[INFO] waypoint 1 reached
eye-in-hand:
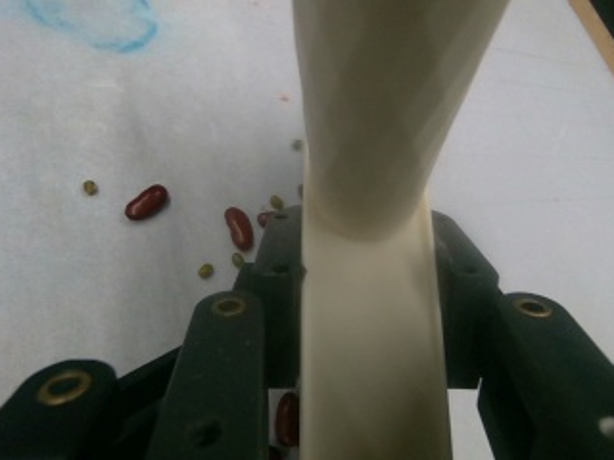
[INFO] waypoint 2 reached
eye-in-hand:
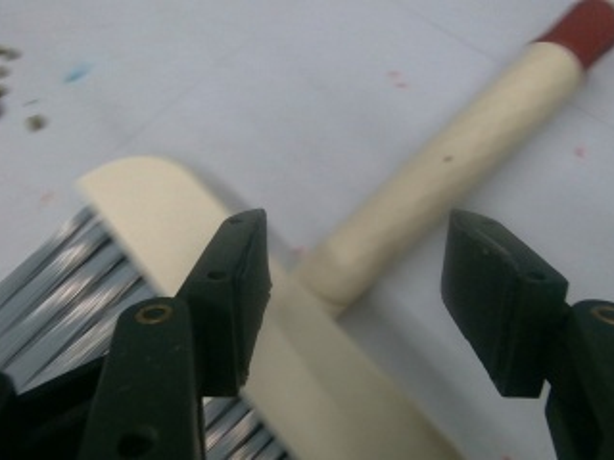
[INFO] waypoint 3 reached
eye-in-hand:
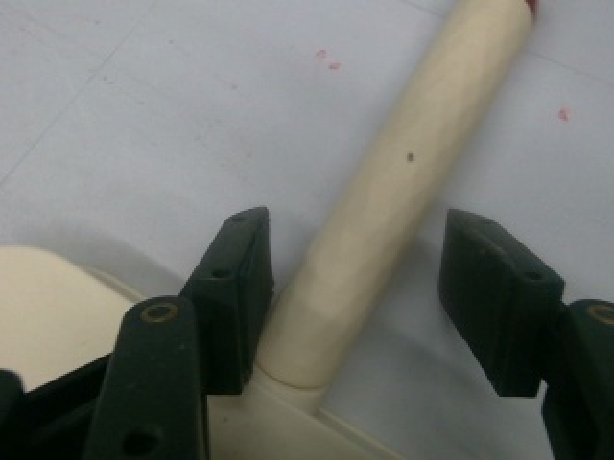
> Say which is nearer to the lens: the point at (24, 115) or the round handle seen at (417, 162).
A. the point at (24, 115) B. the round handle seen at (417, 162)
B. the round handle seen at (417, 162)
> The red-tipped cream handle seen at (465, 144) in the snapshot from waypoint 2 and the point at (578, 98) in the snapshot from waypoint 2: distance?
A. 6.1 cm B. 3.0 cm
A. 6.1 cm
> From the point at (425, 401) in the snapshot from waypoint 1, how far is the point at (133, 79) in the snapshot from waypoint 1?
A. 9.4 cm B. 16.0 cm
B. 16.0 cm
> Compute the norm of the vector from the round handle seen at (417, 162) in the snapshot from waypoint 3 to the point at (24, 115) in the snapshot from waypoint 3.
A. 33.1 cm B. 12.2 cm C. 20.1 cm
B. 12.2 cm
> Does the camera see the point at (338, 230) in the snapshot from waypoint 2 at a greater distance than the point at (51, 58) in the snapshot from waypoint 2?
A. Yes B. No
B. No
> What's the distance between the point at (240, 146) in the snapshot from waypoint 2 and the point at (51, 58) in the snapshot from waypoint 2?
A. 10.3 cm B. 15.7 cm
A. 10.3 cm
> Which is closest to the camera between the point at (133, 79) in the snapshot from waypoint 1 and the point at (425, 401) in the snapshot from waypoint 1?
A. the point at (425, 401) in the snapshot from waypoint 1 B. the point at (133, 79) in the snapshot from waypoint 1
A. the point at (425, 401) in the snapshot from waypoint 1
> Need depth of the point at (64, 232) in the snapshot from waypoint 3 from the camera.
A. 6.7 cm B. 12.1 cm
B. 12.1 cm
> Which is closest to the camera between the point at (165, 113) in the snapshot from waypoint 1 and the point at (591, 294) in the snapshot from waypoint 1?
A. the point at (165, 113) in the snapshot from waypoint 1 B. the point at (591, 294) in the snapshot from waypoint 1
A. the point at (165, 113) in the snapshot from waypoint 1
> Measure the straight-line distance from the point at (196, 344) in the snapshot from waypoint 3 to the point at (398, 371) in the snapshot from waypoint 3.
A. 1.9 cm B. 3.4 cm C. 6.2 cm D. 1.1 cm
C. 6.2 cm
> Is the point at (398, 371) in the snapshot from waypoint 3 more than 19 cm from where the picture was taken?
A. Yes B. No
B. No
